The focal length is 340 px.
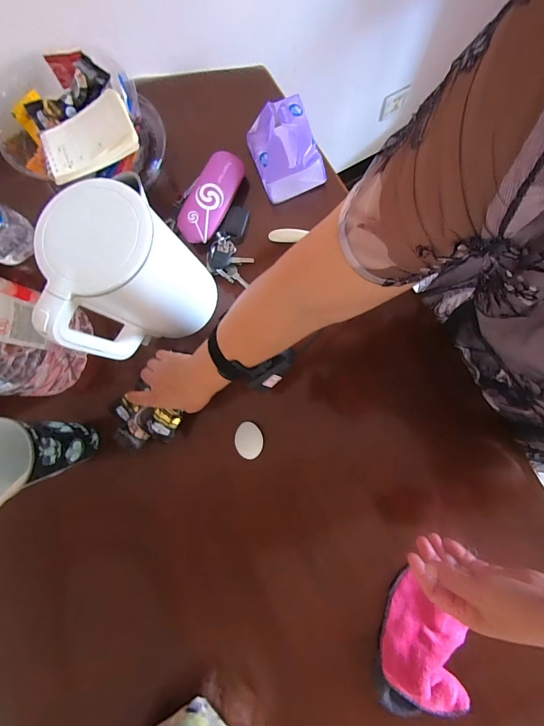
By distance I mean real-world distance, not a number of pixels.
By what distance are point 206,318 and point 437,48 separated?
1.038 metres

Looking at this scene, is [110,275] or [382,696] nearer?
[110,275]

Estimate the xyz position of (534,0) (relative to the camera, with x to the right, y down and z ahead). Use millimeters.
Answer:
(97, -135, 115)

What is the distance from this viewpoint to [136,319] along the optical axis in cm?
45.3

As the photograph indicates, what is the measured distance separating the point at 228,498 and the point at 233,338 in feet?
1.047

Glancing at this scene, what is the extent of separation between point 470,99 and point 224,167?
48.1 centimetres

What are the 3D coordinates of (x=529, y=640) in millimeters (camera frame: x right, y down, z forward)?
(225, 242, 298)

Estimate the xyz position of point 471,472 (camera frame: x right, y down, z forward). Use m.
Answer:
(0.407, 0.219, 0.680)

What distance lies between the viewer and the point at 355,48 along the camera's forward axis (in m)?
0.833

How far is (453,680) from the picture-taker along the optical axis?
0.452m

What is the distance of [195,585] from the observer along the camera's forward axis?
55.9cm

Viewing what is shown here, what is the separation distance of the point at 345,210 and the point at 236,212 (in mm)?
380

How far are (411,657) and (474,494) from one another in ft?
1.046

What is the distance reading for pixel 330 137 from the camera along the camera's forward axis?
1.071 m

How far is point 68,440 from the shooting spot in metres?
0.492

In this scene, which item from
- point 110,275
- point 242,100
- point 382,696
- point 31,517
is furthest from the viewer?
point 242,100

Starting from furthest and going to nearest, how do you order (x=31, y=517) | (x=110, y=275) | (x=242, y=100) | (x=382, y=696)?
(x=242, y=100) > (x=31, y=517) > (x=382, y=696) > (x=110, y=275)

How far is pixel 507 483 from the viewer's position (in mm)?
634

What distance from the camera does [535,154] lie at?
0.410ft

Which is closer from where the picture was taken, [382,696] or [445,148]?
[445,148]

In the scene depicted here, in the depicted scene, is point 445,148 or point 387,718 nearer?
point 445,148

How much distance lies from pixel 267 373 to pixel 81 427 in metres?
0.323

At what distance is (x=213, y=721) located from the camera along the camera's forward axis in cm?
47.4
